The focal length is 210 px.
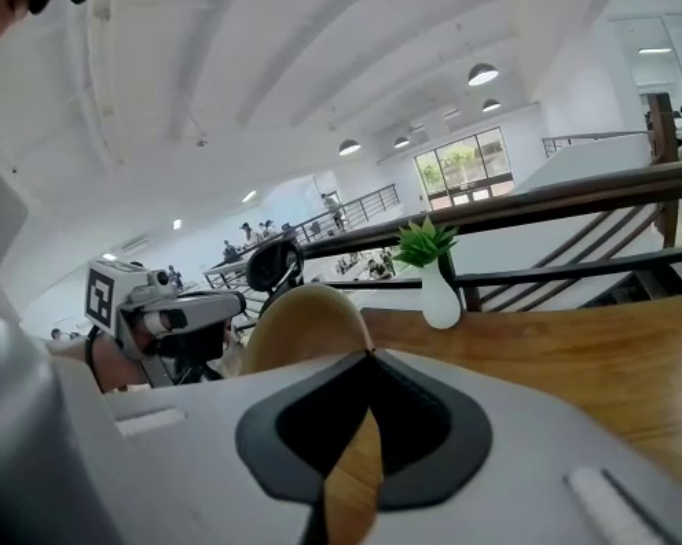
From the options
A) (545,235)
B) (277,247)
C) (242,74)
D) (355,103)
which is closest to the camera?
(277,247)

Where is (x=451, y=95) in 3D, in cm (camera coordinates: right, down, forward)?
(294.9, -491.0, 403.8)

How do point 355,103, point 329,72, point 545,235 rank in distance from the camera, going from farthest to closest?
point 355,103
point 329,72
point 545,235

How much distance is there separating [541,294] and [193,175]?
5.941 metres

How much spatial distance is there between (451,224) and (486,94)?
660.3 centimetres

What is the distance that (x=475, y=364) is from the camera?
383 millimetres

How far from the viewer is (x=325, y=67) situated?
2773 mm

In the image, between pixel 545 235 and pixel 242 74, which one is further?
pixel 242 74

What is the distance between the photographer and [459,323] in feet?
1.662

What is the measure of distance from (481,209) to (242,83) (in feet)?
13.805

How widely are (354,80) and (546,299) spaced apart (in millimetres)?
4945

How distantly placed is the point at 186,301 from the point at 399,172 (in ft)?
24.215

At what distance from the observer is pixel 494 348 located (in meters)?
0.387

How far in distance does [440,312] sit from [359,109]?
5799 millimetres

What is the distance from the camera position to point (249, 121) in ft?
12.342

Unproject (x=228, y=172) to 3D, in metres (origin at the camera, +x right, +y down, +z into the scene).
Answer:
(-2.546, -2.148, 4.110)

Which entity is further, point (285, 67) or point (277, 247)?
point (285, 67)

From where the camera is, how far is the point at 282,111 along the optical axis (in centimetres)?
381.0

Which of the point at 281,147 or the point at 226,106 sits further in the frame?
the point at 281,147

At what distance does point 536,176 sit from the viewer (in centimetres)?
114.9

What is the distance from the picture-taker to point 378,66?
289.7 cm

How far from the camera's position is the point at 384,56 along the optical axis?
8.627 ft

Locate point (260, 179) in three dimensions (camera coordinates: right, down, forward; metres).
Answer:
(-1.960, -2.168, 4.575)
